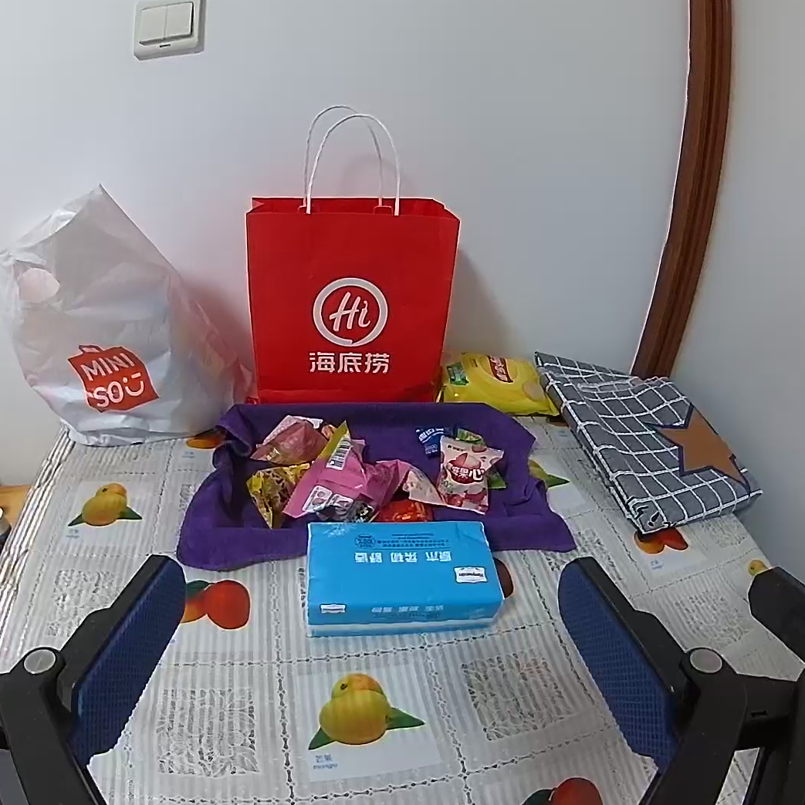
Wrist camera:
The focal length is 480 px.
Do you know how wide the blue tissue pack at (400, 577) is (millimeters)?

93 mm

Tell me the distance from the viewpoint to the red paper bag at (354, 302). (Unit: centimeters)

51.4 cm

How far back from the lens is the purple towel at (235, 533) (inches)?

15.9 in

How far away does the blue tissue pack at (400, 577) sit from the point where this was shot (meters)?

0.354 m

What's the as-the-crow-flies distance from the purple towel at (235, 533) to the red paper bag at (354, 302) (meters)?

0.278 m

